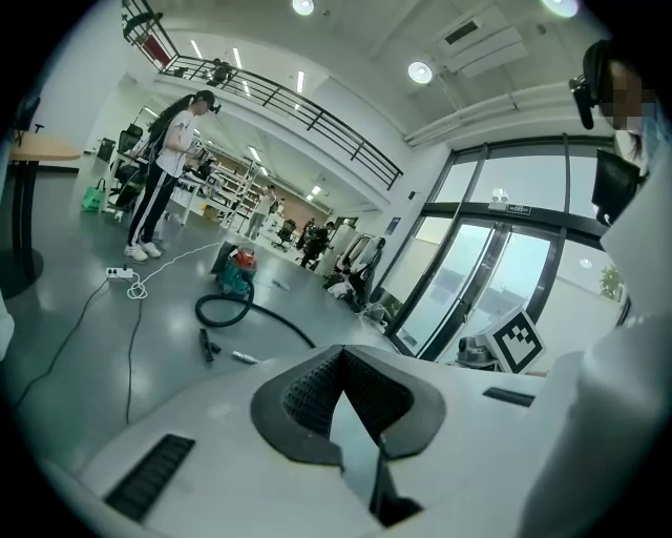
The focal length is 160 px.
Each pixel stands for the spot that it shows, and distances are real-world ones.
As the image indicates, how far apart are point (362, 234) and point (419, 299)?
201.4cm

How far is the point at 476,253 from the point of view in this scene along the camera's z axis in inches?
71.16

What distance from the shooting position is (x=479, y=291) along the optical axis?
5.211ft

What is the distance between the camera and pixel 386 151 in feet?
11.925

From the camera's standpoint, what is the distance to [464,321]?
157.8 cm

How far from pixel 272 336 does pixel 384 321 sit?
210.8 centimetres

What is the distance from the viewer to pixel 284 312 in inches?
66.17

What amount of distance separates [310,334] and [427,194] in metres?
3.540

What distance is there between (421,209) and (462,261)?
162.4cm

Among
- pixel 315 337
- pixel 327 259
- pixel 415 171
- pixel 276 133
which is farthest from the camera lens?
pixel 327 259

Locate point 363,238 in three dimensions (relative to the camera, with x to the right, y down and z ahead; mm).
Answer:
(573, -679, 3544)

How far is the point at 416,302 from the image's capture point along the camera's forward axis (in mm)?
2424

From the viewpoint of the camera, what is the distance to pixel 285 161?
175.71 inches

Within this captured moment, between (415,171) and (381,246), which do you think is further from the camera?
(415,171)

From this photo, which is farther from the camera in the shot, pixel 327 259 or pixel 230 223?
pixel 327 259

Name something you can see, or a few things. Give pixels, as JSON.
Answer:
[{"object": "railed balcony", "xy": [314, 115]}]

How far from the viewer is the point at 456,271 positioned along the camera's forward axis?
6.578 feet

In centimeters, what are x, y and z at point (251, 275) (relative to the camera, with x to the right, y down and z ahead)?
(-83.8, 7.7, 141.9)
